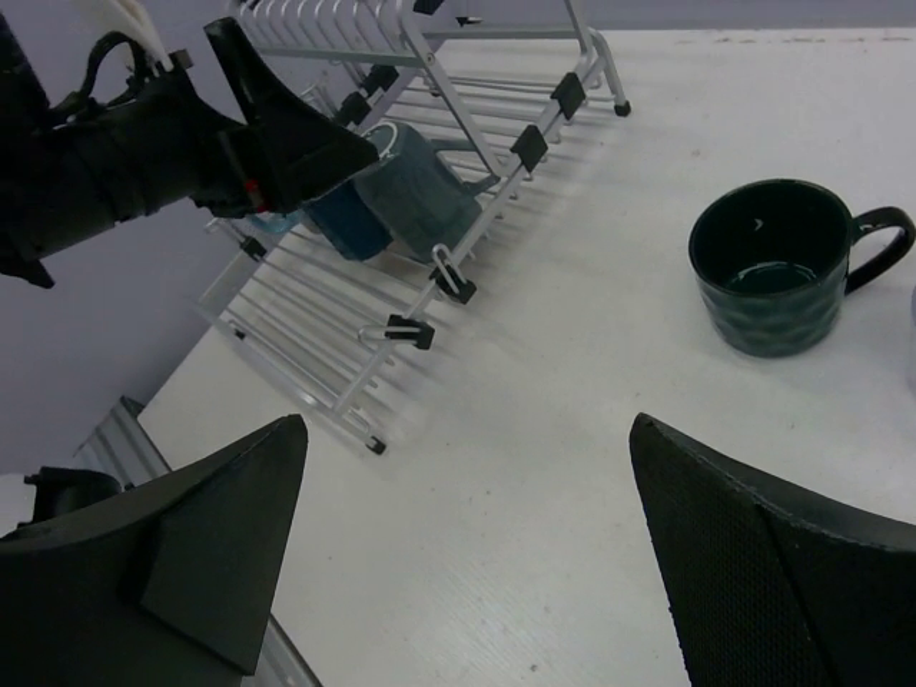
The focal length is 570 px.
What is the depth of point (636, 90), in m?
0.577
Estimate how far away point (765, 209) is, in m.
0.366
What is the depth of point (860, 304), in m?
0.370
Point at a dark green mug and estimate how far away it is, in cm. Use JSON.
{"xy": [770, 246], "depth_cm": 39.0}
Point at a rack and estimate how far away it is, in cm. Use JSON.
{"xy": [329, 328], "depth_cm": 61.6}
